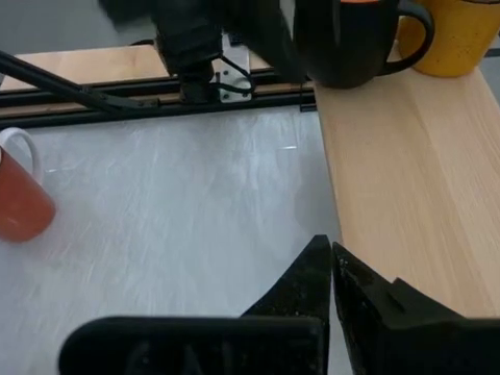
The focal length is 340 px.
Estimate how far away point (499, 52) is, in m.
1.872
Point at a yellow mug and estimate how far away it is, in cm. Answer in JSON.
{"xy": [470, 20], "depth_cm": 32.0}
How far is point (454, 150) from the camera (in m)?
0.333
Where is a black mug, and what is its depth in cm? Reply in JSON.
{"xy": [345, 30], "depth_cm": 30.5}
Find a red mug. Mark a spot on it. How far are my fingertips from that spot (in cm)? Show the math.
Where the fingertips would meet: pixel (324, 247), depth: about 10.9 cm
Red mug: pixel (6, 209), depth: about 38.1 cm
Ahead = object depth - fingertip depth = 38.1 - 10.9 = 27.2 cm
Right of the fingertips: about -33.6 cm
Down from the fingertips: about 0.4 cm
Total distance = sqrt(ahead^2 + right^2 + down^2) = sqrt(27.2^2 + (-33.6)^2 + 0.4^2) = 43.2 cm
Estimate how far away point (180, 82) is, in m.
0.525
